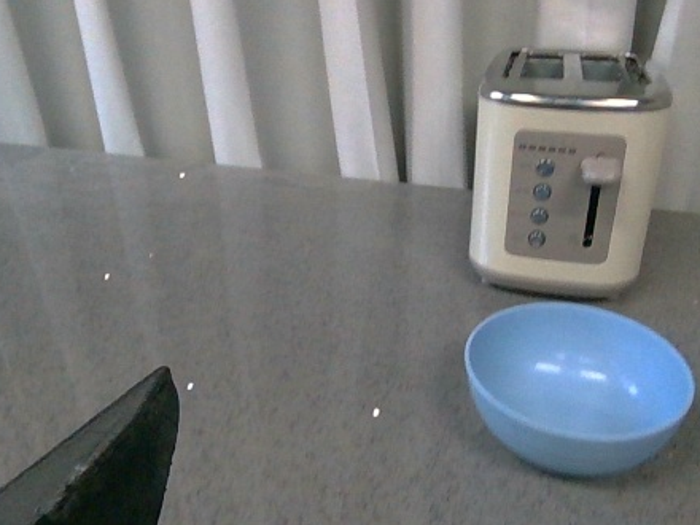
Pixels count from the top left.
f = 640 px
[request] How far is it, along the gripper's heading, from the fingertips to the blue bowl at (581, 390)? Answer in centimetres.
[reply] 24.1 centimetres
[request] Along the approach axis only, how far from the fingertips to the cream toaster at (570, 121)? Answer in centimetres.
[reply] 39.5 centimetres
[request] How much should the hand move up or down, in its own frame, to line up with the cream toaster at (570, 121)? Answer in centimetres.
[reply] Down by 8.4 centimetres
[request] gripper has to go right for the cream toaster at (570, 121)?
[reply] Yes
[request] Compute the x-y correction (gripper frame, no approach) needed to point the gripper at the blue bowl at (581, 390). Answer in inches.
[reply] Right by 5.1 inches, down by 8.5 inches
